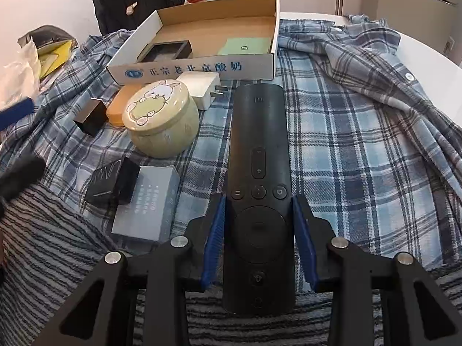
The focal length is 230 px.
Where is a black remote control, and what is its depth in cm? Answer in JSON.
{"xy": [260, 284], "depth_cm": 9.5}
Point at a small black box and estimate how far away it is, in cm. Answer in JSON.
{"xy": [90, 119], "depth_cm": 22.3}
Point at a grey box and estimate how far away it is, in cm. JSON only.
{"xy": [147, 218], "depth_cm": 14.9}
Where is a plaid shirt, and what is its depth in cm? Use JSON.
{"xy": [382, 165], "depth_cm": 18.3}
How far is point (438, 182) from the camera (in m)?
0.16
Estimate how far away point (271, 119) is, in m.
0.15
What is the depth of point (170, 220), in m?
0.16
